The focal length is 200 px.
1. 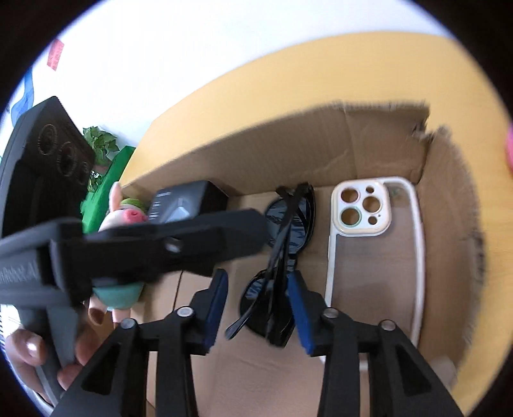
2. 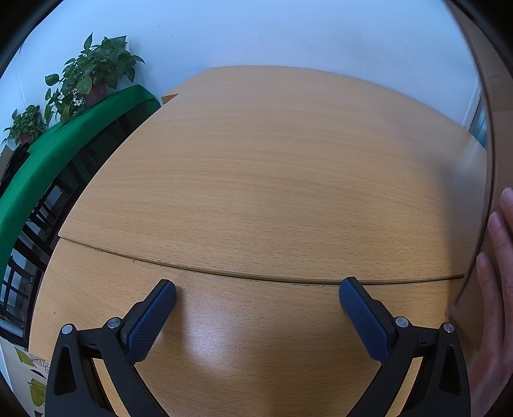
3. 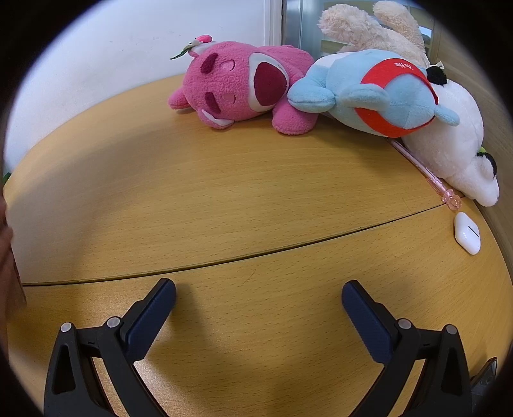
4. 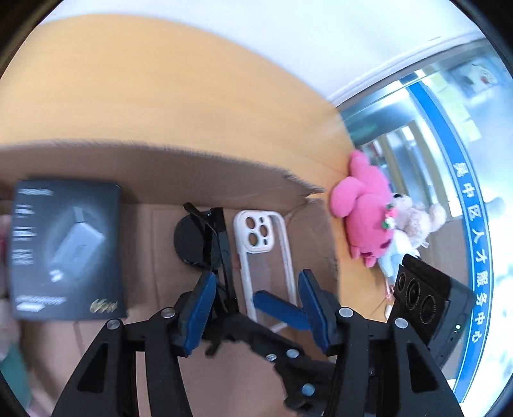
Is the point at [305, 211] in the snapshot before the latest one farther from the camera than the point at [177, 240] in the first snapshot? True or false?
True.

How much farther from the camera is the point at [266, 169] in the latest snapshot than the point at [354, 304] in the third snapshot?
3.3 inches.

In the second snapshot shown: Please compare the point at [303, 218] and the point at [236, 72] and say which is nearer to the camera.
The point at [303, 218].

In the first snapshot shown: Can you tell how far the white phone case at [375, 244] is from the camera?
5.0 inches.

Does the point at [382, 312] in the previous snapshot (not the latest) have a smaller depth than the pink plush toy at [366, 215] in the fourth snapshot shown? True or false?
True.

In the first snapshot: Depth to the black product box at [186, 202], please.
8.1 inches.

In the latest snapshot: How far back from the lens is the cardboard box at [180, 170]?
5.5 inches.

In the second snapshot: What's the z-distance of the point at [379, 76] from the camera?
20.4 inches.

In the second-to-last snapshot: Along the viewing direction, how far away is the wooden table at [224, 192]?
6.6 inches.

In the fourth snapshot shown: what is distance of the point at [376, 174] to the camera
17.2 inches.

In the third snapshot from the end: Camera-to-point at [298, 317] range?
3.8 inches.

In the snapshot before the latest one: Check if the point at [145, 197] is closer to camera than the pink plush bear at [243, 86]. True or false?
True.

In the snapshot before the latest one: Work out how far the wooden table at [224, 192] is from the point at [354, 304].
5.2 inches.

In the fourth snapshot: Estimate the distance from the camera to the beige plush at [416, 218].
15.7 inches.

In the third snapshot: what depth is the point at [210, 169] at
7.3 inches.

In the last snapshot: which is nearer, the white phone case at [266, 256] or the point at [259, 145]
The white phone case at [266, 256].

